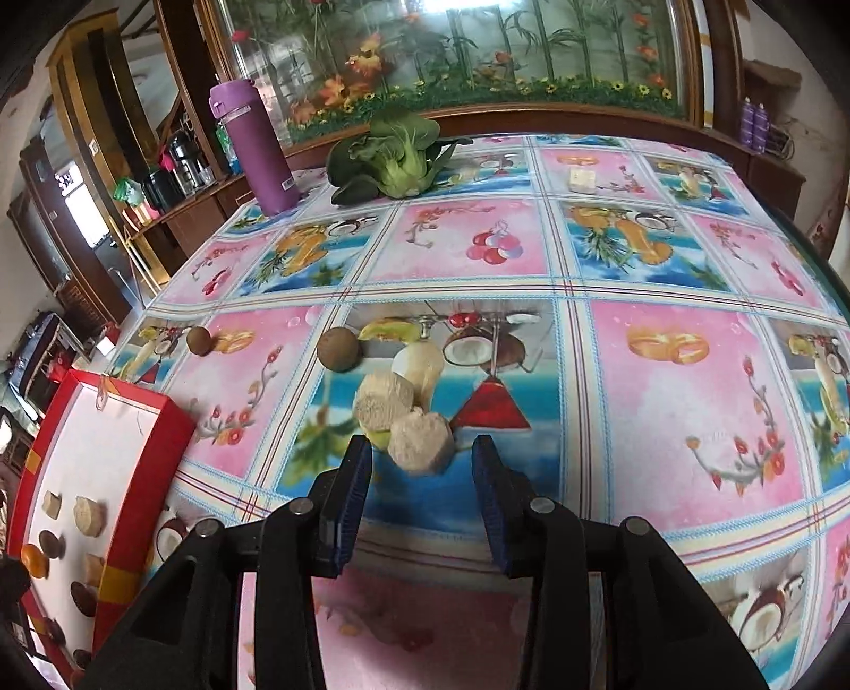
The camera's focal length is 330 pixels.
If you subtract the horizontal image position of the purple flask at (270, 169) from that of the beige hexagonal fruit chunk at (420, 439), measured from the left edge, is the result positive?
Yes.
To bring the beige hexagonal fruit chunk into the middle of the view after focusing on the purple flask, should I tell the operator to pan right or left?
Right.
